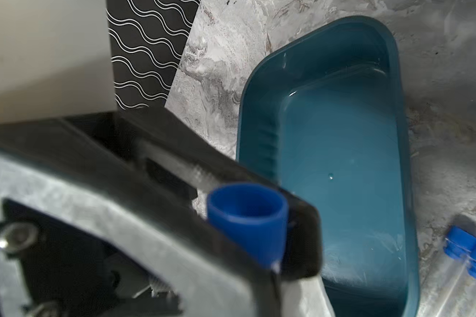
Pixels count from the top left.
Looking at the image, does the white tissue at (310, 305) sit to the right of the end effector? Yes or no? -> Yes
